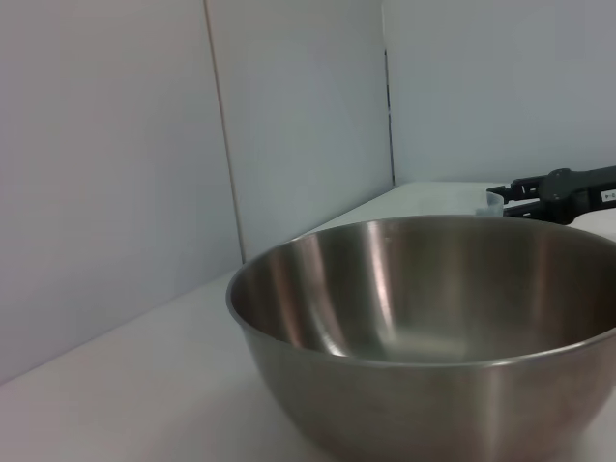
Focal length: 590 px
Find the depth of point (68, 223). (in centimeters) Just the number. 47.4
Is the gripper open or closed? I can't tell, because the gripper's fingers aren't clearly visible in this view.
Find the depth of the pale wall located at (113, 172). (in centimeters) Just the number. 50.3
how much behind point (68, 39) is point (369, 112)
(in centimeters) Just the number. 40.0
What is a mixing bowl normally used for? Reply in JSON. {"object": "mixing bowl", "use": "mixing ingredients"}
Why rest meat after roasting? So it keeps more of its juices.
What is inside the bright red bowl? The bowl is silver, not red, and looks empty.
What is the distance between the camera and point (596, 195)? (in centimeters) Just the number. 48.4
